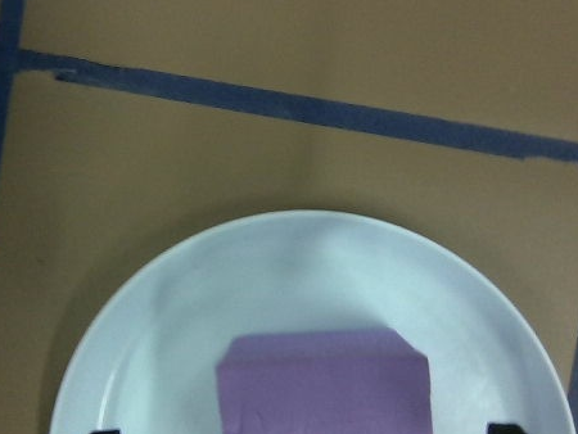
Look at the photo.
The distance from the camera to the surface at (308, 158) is 22.5 centimetres.
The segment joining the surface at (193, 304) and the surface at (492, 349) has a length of 11.0 centimetres.
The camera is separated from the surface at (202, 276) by 21.8 centimetres.
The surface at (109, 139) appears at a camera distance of 22.4 centimetres.
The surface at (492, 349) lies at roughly 21.9 centimetres from the camera.
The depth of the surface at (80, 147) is 22.4 centimetres.
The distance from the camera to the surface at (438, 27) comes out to 22.6 centimetres.
